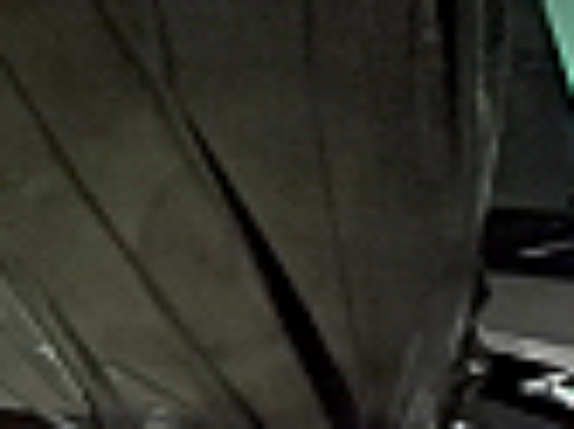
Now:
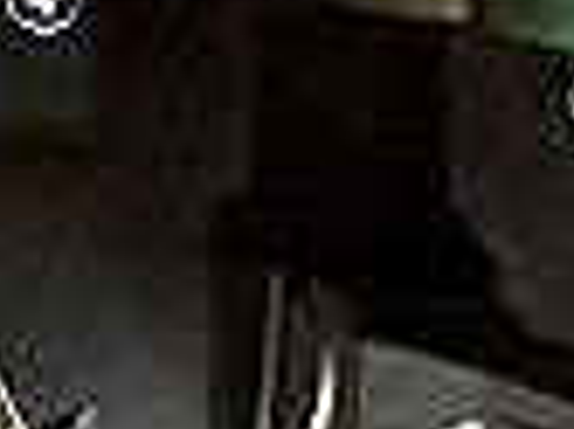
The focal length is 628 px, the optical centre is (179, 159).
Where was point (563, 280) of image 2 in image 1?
[508, 128]
